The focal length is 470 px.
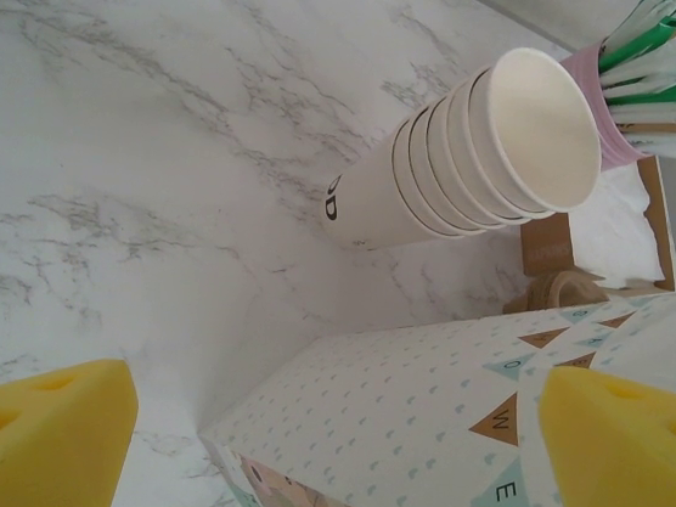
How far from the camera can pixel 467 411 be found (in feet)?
0.507

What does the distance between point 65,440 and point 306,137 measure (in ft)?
1.128

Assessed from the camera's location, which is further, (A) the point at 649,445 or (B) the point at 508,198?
(B) the point at 508,198

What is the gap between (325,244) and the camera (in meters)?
0.382

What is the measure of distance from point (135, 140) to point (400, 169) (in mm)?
180

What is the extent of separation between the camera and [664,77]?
0.316 metres

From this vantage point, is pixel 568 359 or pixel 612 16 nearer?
pixel 568 359

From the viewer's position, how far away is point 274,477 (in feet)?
0.657

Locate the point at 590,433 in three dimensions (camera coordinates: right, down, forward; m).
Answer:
(0.042, 0.030, 0.080)

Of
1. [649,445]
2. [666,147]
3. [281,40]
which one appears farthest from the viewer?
[281,40]

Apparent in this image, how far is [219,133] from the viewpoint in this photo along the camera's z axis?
35.1 centimetres

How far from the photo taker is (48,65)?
0.970 feet

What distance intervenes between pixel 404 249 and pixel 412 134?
165 mm

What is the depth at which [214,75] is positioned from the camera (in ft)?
1.172

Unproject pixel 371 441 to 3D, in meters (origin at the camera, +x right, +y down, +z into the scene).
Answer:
(0.012, 0.068, 0.173)

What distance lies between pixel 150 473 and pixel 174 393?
1.87 inches

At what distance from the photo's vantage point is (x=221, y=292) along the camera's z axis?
330 mm

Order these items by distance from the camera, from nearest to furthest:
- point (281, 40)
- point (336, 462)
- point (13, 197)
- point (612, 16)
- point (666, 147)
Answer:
1. point (336, 462)
2. point (13, 197)
3. point (666, 147)
4. point (281, 40)
5. point (612, 16)

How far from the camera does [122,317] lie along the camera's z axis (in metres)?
0.293

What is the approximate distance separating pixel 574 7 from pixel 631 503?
0.717 metres

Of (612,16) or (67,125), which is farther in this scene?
(612,16)

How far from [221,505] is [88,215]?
0.202 meters

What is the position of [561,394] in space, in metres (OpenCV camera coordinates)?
(0.042, 0.026, 0.089)
